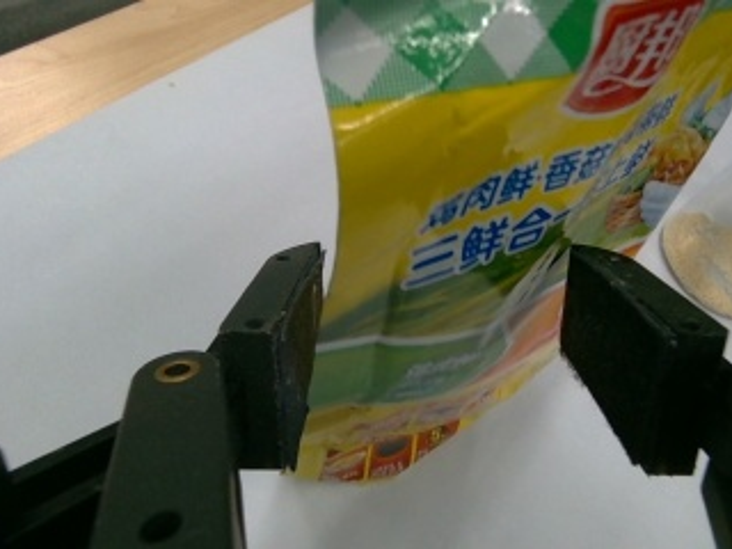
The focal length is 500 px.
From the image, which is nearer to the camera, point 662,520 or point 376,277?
point 376,277

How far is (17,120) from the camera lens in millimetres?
287

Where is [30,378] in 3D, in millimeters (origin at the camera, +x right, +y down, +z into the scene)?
(-130, 40, 200)

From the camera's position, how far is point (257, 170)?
27.2cm

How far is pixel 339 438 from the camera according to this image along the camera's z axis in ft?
0.517

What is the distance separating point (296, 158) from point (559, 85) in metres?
0.215

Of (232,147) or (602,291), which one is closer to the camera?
(602,291)

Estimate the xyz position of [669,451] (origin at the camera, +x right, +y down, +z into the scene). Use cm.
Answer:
(4.7, 2.7, 7.4)

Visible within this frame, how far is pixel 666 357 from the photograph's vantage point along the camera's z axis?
0.228 ft

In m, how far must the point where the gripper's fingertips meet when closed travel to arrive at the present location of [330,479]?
0.113

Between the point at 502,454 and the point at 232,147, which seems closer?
the point at 502,454

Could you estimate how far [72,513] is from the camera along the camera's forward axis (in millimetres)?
63

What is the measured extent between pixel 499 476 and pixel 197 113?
0.247 meters

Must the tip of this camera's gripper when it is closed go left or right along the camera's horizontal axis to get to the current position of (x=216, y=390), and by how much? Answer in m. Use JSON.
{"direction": "left", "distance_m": 0.036}

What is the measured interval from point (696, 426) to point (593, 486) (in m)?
0.166

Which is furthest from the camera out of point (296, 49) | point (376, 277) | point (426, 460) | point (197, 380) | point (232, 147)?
point (296, 49)

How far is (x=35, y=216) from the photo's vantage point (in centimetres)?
23.6

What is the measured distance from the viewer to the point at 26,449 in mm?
187

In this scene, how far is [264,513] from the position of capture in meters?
0.188

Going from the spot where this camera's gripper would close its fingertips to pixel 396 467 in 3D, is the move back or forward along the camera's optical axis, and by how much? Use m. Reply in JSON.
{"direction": "forward", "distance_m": 0.087}

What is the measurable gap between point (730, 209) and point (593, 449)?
14.7 cm

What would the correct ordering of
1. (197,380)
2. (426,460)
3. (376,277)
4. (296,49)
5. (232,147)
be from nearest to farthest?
(197,380) < (376,277) < (426,460) < (232,147) < (296,49)

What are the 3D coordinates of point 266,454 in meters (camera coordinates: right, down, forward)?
(-0.015, 0.028, 0.077)

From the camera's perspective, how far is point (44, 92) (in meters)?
0.301

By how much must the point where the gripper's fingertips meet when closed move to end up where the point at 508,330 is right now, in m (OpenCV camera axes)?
(0.023, 0.014, 0.026)

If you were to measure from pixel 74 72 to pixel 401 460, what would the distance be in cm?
30.1
